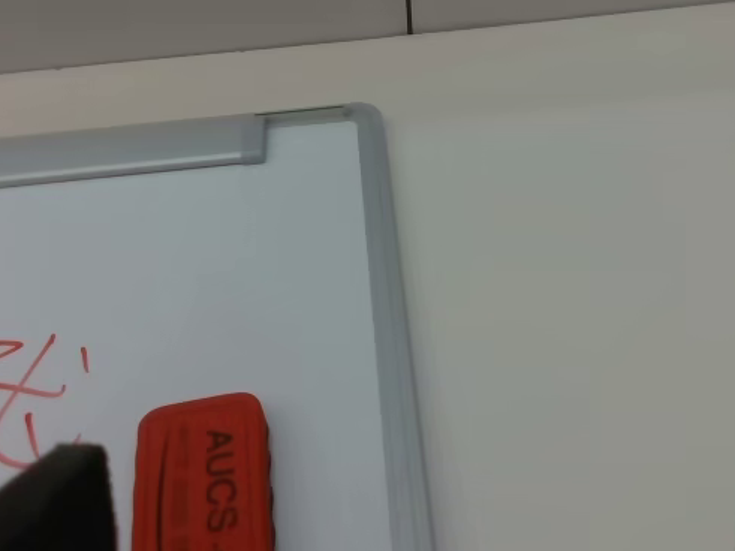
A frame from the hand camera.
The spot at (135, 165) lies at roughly fifty-eight centimetres from the camera.
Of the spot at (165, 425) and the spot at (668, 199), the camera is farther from the spot at (668, 199).
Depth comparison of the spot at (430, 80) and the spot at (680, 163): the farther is the spot at (430, 80).
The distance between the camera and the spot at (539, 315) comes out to forty-seven centimetres.
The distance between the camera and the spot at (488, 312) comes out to forty-seven centimetres.
